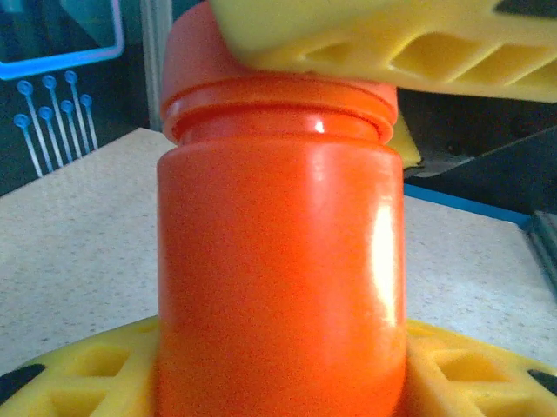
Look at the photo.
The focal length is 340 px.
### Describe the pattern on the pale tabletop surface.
The pale surface is covered in fine, darker speckles.

### what depth is the bottle @ 278,261 at
Tell me briefly.
Maybe 5.3 centimetres.

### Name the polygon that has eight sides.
An octagon

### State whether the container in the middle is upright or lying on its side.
Upright

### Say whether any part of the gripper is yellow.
Yes, it is.

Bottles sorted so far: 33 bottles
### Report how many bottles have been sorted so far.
33 bottles

